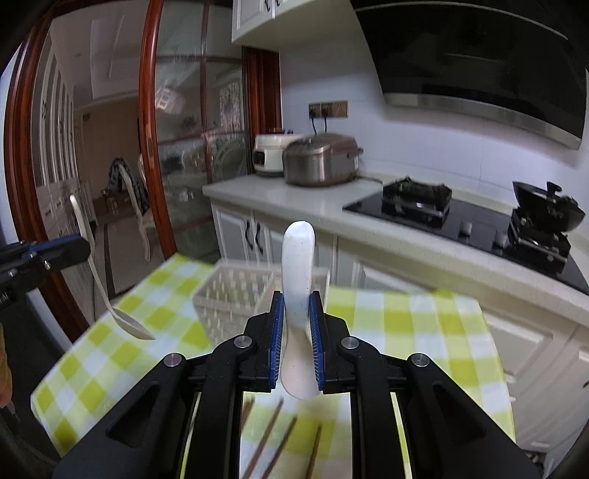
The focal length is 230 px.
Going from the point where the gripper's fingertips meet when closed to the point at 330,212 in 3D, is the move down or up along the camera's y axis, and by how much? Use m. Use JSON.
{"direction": "up", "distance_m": 0.122}

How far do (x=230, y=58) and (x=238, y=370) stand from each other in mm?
1584

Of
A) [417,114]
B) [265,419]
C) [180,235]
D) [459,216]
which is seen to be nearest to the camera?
[265,419]

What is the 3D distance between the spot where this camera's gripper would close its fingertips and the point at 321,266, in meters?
0.587

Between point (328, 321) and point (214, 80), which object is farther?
point (214, 80)

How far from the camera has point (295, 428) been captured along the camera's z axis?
215 millimetres

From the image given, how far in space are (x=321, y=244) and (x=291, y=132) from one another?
756mm

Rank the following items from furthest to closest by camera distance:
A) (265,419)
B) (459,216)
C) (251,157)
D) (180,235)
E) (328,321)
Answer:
(251,157)
(180,235)
(459,216)
(265,419)
(328,321)

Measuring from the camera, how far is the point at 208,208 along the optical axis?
1.321 meters

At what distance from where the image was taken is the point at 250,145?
1.373 meters

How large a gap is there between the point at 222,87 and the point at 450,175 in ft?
4.371

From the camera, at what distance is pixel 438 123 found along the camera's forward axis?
0.730 m

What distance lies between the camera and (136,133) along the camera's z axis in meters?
3.859

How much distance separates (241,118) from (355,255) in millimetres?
1201

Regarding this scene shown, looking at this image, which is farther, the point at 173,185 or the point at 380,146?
the point at 173,185

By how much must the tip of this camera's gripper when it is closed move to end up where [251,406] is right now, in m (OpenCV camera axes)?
(-0.060, 0.180, 0.113)

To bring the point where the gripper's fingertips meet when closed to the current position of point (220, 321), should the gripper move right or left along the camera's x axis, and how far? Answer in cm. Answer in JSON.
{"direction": "left", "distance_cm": 8.7}

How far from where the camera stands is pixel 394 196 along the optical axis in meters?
0.669

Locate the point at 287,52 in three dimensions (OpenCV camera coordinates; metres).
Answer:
(-0.053, -1.208, 1.057)

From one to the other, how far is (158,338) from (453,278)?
613mm

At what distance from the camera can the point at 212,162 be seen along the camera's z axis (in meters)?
1.241

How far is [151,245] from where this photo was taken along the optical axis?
2085 millimetres

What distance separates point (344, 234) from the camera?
1.865ft

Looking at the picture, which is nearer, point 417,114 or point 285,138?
point 417,114

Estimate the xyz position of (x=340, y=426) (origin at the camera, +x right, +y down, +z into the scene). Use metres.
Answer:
(0.056, 0.229, 0.213)

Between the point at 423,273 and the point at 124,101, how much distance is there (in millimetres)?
5575

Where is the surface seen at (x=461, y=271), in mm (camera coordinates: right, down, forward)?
(344, 58, 381)
